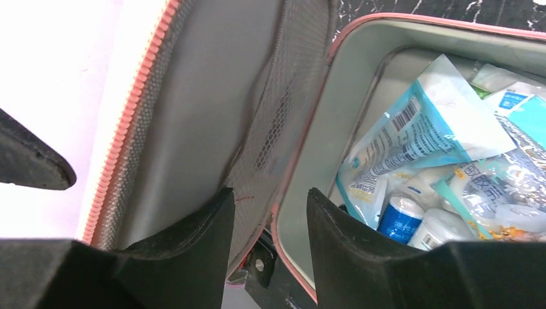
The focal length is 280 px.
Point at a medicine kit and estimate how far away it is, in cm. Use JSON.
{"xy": [357, 117], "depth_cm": 32.2}
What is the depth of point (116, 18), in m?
0.534
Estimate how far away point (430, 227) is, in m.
0.223
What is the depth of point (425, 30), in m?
0.194
